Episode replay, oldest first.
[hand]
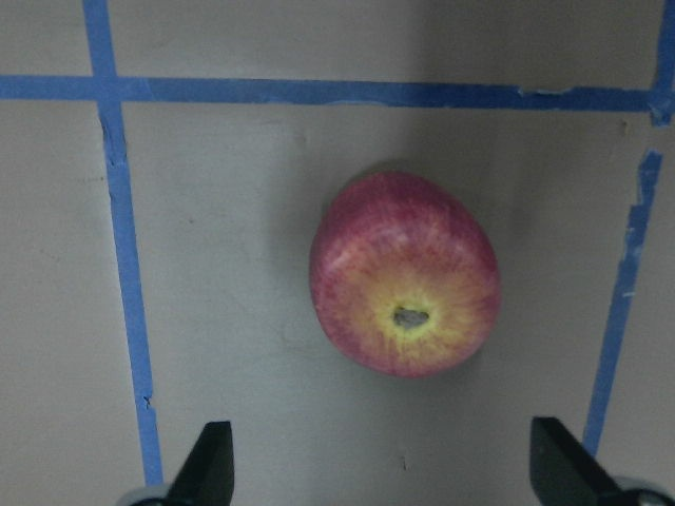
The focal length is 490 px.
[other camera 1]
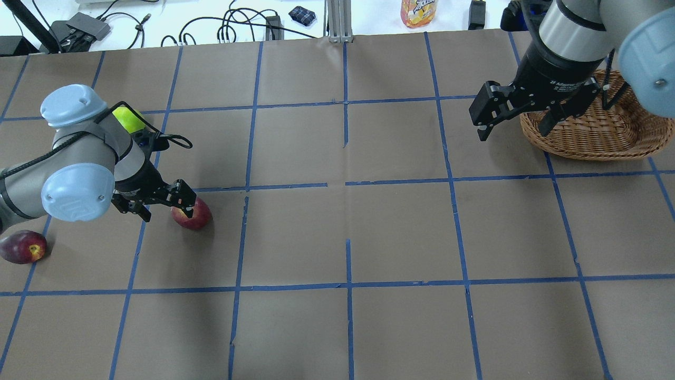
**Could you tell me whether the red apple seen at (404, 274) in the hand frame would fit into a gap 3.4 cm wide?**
Nope.

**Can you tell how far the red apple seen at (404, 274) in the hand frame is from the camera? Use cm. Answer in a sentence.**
It's about 16.9 cm away.

